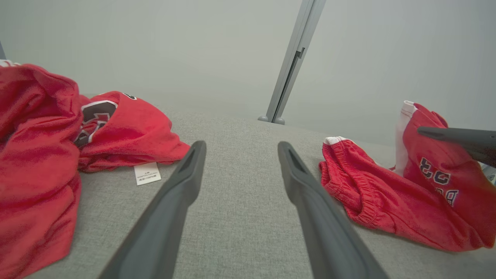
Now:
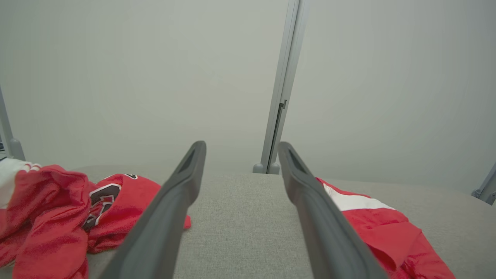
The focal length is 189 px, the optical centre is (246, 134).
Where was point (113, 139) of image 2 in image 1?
[112, 72]
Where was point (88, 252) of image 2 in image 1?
[81, 170]
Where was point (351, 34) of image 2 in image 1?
out of view
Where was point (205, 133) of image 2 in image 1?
[211, 75]
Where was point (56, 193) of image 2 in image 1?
[41, 99]
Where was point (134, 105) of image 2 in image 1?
[135, 35]
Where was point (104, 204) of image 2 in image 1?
[98, 122]
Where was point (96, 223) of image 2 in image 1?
[89, 140]
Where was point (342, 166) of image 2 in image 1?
[349, 129]
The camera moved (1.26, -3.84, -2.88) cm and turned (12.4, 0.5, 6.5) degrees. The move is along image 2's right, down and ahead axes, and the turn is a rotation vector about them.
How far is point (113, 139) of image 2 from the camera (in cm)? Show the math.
In image 1: (112, 72)
Lens distortion: small
Corrected for the turn = (112, 72) rotated by (-12.4, -0.5, -6.5) degrees = (111, 130)
Shift in y = 130 - 139 = -9 px, too small to triangulate
Depth by eye: about 70.2 cm
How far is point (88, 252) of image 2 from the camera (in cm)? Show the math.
In image 1: (81, 170)
Lens distortion: too large to triangulate
Depth by eye: about 22.1 cm
